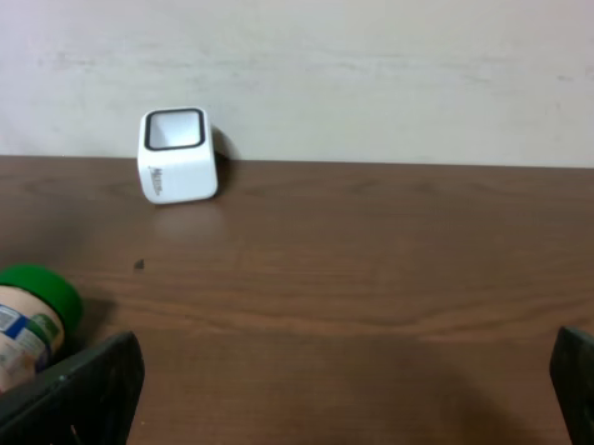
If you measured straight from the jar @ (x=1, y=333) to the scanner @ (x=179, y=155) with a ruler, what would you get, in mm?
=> 275 millimeters.
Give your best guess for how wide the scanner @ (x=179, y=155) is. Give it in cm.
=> 8.7 centimeters.
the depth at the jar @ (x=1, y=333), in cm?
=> 24.0 centimeters.
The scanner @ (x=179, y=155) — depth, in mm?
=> 475 millimeters.
